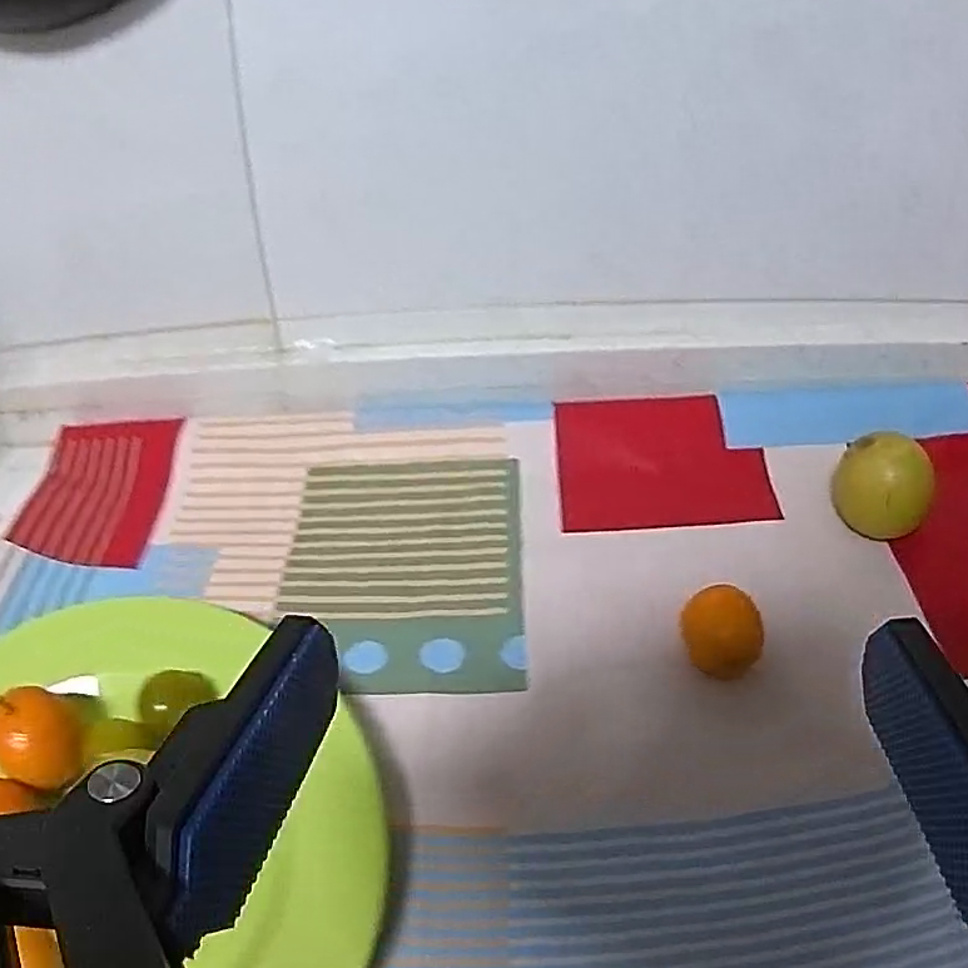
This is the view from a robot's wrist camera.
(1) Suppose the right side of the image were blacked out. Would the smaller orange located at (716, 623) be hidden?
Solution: yes
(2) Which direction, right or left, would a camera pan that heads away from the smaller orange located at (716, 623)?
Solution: left
